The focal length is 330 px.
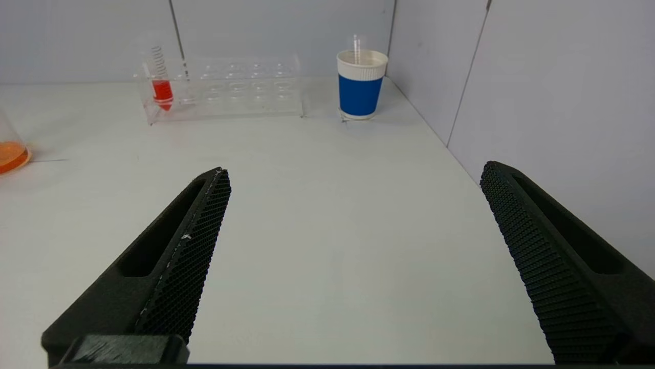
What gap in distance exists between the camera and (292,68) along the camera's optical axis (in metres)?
0.654

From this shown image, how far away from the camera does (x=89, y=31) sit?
0.567 meters

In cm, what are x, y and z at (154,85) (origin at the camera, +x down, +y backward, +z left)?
(-15.2, -48.6, 25.8)

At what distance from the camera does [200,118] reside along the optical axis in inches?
20.63

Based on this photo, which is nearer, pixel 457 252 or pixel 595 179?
pixel 595 179

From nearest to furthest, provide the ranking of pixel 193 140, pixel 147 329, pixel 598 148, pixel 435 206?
1. pixel 147 329
2. pixel 598 148
3. pixel 435 206
4. pixel 193 140

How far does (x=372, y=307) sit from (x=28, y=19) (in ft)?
2.301

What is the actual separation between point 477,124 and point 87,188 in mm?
474

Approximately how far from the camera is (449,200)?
15.64 inches

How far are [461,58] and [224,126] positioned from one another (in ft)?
1.144

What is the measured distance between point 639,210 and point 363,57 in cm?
40.4

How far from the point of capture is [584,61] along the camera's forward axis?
266 millimetres

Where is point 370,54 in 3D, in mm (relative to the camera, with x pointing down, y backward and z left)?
(-212, -526, -65)

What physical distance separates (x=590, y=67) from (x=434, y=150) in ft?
0.749

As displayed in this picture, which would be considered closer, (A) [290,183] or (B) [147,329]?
(B) [147,329]

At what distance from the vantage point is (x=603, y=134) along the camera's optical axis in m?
0.256

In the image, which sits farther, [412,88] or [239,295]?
[412,88]

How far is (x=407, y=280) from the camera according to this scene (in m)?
0.306

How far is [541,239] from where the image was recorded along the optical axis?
90 mm

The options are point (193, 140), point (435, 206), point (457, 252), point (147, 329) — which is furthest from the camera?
point (193, 140)

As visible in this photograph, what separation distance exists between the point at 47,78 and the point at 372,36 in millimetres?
612

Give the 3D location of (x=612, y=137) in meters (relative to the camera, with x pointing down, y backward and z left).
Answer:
(-0.039, -0.249, -0.213)

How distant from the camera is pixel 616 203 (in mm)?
251
